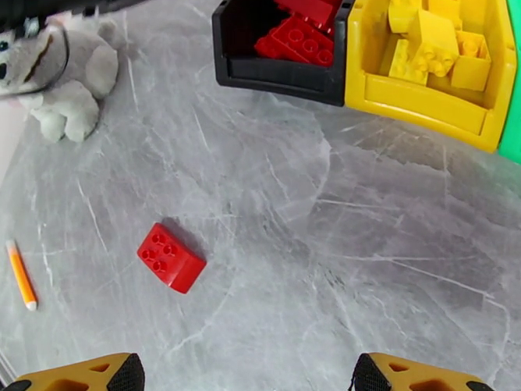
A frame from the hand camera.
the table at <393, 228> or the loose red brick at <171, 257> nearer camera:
The table
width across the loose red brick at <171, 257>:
3.6 centimeters
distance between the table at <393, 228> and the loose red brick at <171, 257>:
17.1 centimeters
